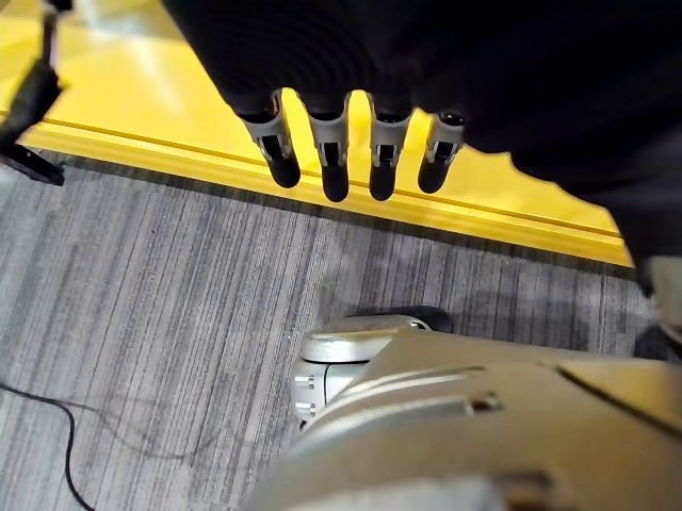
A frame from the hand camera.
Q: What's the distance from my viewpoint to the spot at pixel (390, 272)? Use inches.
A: 22.4 in.
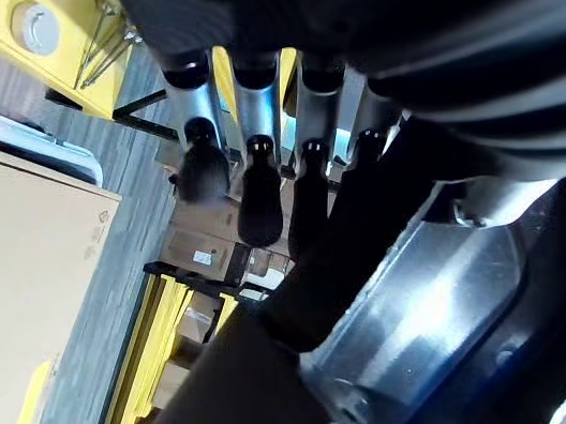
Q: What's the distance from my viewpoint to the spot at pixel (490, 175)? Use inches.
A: 3.0 in.
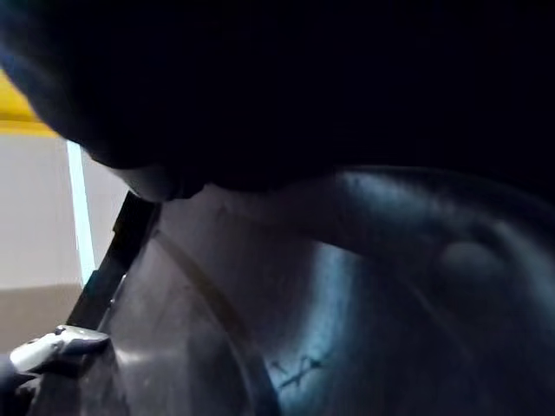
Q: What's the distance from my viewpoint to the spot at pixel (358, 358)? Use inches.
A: 3.4 in.
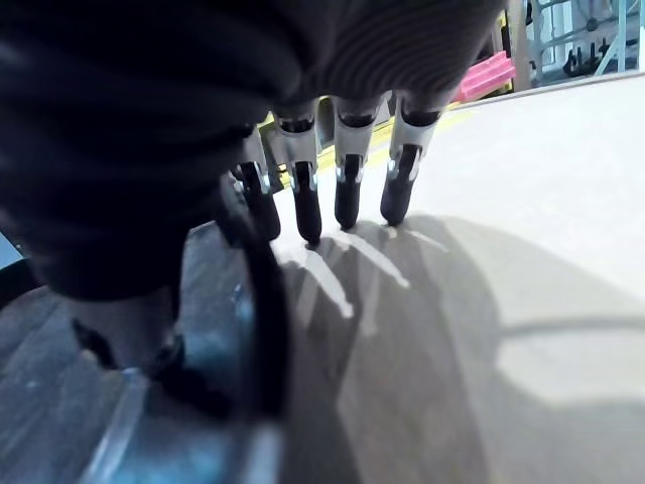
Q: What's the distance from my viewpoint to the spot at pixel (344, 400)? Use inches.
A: 2.7 in.
